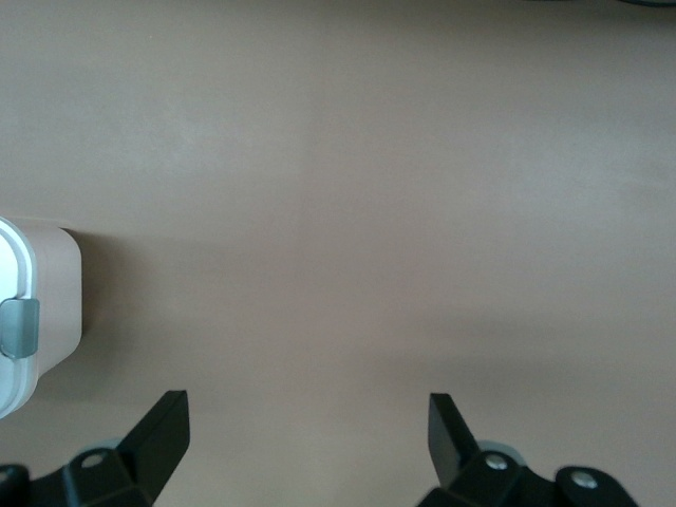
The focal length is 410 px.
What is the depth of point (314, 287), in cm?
59.9
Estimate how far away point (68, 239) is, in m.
0.54
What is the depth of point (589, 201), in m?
0.59
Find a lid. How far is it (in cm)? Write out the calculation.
Pixel: (19, 306)
Opposite edges: (19, 230), (19, 406)
Size in pixels = 406 − 230 = 176 px
Real size ≈ 19.8 cm
Distance = focal length × real size ÷ size in pixels = 410 × 19.8 ÷ 176 = 46.1 cm
